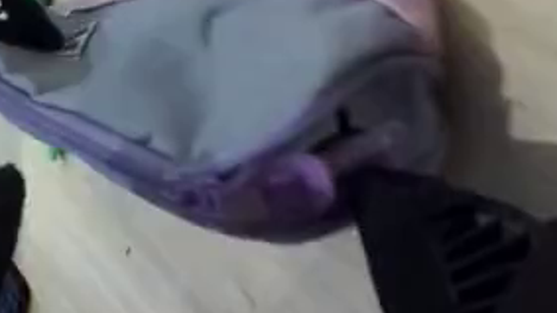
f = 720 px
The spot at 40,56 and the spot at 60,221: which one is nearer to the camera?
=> The spot at 40,56.
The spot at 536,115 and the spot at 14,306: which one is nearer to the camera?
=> The spot at 536,115.
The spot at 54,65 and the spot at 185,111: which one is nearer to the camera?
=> The spot at 185,111.
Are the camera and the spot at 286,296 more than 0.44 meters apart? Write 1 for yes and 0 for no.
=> 0
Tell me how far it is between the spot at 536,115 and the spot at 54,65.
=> Around 0.175 meters.
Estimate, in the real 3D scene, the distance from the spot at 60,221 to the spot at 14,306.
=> Around 0.107 meters.
